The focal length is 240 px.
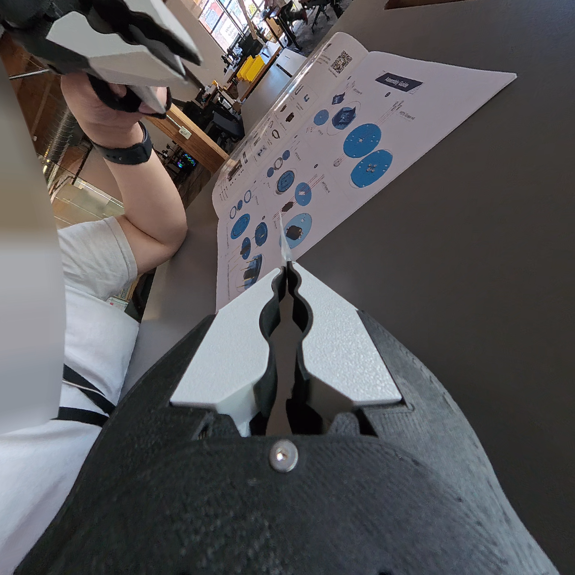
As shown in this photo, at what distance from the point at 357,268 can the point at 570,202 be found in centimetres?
9.5

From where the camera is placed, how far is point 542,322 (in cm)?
8.9

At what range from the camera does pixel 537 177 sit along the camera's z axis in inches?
4.35

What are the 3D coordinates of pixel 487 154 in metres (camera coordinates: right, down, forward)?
(0.109, -0.072, 0.131)

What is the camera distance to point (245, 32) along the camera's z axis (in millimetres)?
4959

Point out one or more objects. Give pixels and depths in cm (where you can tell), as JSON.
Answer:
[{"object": "sheet", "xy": [404, 130], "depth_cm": 18.3}, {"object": "black wristband", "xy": [124, 152], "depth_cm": 28.8}, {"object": "small clear plastic bag", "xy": [284, 246]}]

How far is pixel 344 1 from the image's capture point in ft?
12.00

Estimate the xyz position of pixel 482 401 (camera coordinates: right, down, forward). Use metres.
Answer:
(0.074, 0.043, 0.091)

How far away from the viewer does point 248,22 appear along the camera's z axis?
10.888 feet

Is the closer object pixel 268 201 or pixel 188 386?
pixel 188 386

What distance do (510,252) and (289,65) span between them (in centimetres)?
289.3

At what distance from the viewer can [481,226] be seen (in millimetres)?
118

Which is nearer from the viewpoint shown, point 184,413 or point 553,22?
point 184,413

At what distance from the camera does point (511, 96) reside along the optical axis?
136mm

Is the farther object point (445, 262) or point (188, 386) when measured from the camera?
point (445, 262)

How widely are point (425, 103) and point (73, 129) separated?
714.7 cm

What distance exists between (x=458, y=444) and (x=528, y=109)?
171mm

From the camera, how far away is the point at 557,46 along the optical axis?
0.425 feet
